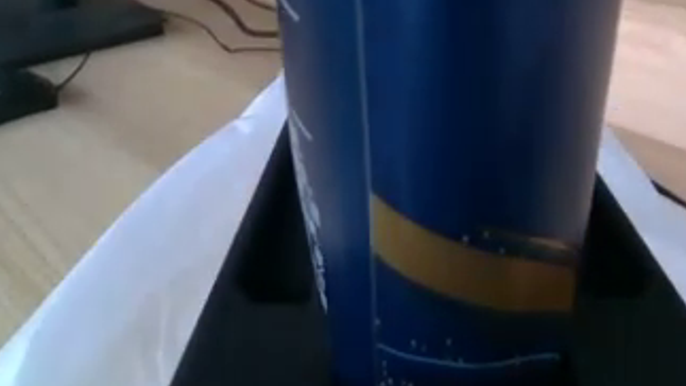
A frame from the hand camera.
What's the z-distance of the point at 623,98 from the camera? 515 mm
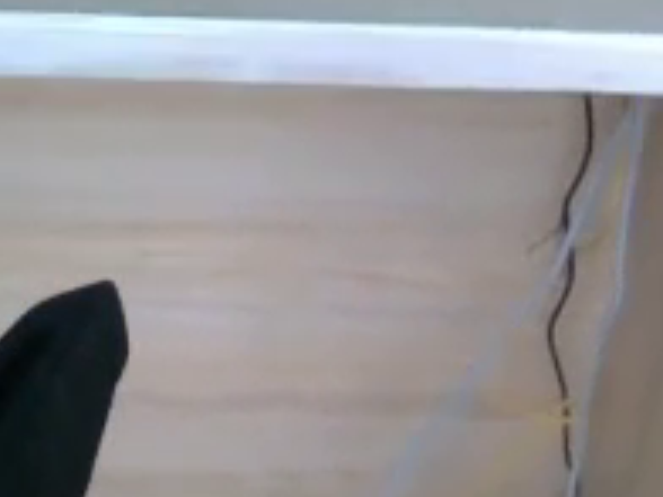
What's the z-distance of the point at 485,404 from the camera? 1056 mm
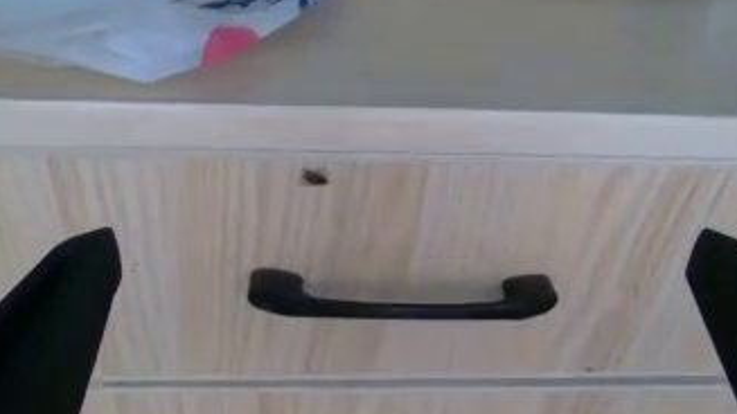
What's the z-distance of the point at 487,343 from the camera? 325 mm
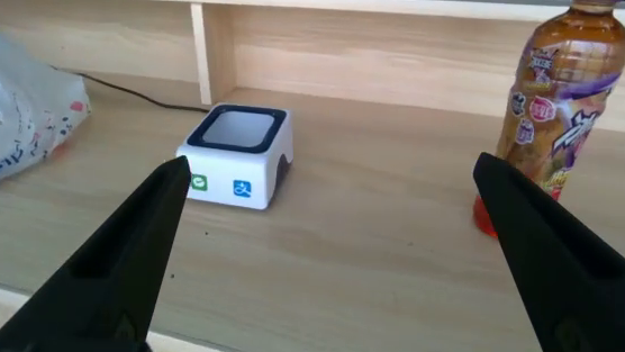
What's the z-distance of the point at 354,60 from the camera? 605 mm
